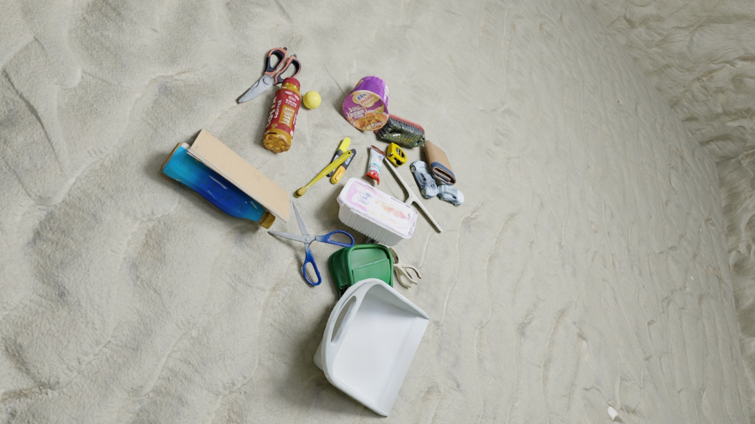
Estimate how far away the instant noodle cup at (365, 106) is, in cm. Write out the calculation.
Edge pixels: (366, 76), (366, 131)
Physical span parallel to the image plane: about 13.2 cm
Span in the image = 131 - 76 = 55 px
Focal length: about 540 px
Depth = focal length * physical span / span in the image = 540 * 13.2 / 55 = 129.6 cm
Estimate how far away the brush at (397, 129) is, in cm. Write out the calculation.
Edge pixels: (382, 126), (424, 142)
Physical span parallel to the image plane: about 11.4 cm
Span in the image = sqrt((424 - 382)^2 + (142 - 126)^2) = 45 px
Depth = focal length * physical span / span in the image = 540 * 11.4 / 45 = 136.8 cm
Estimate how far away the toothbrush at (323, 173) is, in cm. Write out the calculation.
Edge pixels: (294, 196), (352, 150)
Physical span parallel to the image plane: about 16.1 cm
Span in the image = sqrt((352 - 294)^2 + (196 - 150)^2) = 74 px
Depth = focal length * physical span / span in the image = 540 * 16.1 / 74 = 117.5 cm
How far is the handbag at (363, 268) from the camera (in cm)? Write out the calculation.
Edge pixels: (330, 273), (393, 259)
Physical span parallel to the image plane: about 13.6 cm
Span in the image = sqrt((393 - 330)^2 + (273 - 259)^2) = 65 px
Depth = focal length * physical span / span in the image = 540 * 13.6 / 65 = 113.0 cm
